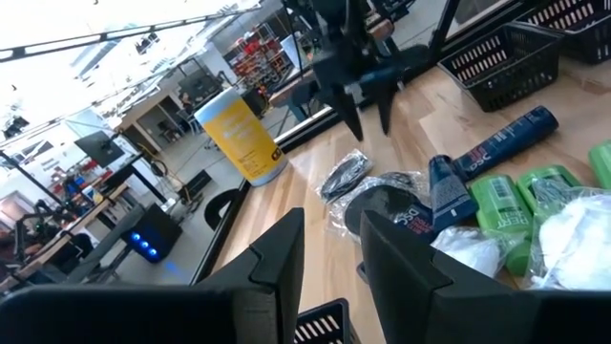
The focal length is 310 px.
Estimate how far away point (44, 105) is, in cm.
415.9
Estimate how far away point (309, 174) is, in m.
0.615
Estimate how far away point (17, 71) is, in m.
3.960
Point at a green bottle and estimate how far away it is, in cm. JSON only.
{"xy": [503, 215], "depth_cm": 24.6}
